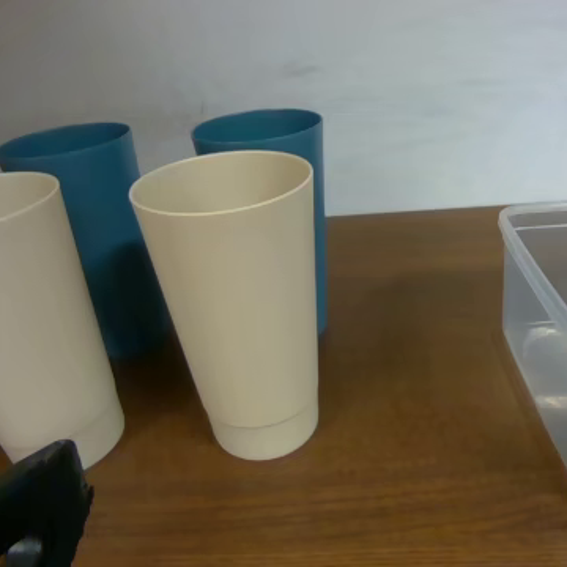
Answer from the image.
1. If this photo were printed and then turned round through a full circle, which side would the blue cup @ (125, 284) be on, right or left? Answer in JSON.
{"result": "left"}
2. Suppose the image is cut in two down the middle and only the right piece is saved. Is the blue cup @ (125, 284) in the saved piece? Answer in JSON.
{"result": "no"}
